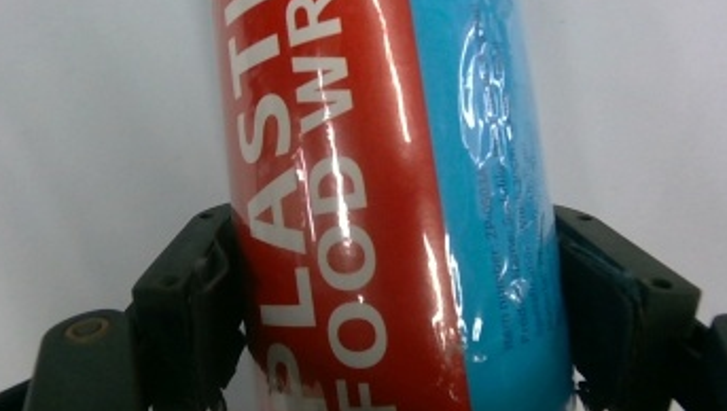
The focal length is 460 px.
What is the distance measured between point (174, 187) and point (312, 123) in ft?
0.219

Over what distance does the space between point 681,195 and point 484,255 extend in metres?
0.099

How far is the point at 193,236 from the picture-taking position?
0.081m

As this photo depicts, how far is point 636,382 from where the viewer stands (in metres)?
0.070

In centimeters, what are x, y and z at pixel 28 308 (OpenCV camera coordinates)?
(-8.6, 2.7, 11.5)

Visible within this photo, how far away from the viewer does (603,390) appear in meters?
0.075

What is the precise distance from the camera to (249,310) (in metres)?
0.078

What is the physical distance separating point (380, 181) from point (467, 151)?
0.55 inches

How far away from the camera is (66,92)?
11.8cm

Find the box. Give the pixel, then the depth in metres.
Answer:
(380, 168), 0.067 metres

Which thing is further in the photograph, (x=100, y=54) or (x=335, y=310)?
(x=100, y=54)

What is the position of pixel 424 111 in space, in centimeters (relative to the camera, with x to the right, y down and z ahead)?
(0.9, -1.4, 6.8)

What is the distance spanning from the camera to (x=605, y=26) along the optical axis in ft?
0.438

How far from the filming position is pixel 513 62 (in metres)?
0.074

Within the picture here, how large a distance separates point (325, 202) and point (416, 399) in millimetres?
31

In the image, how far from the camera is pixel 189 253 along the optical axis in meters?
0.074

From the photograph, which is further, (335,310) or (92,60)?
(92,60)
